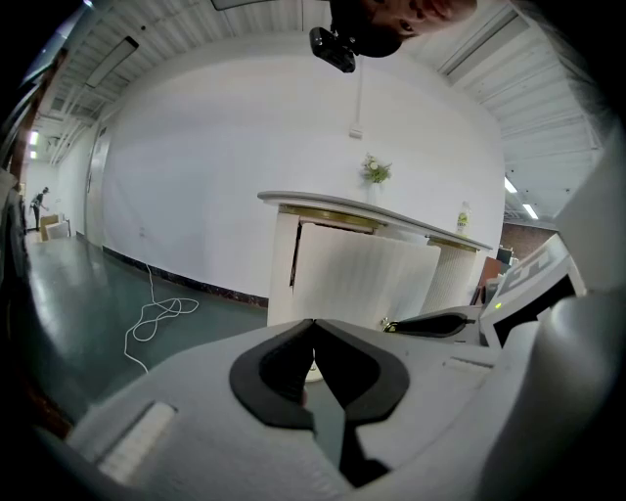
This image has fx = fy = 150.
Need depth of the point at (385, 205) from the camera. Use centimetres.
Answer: The depth is 89.6 cm.
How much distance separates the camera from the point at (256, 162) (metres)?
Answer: The point at (256, 162) sits about 0.828 m away.
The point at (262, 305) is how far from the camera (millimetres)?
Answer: Depth: 1053 mm.
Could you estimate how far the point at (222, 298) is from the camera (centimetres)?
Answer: About 102.1 cm.
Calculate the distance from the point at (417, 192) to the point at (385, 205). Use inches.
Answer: 11.1 in or so.
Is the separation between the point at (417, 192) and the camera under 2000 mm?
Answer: yep
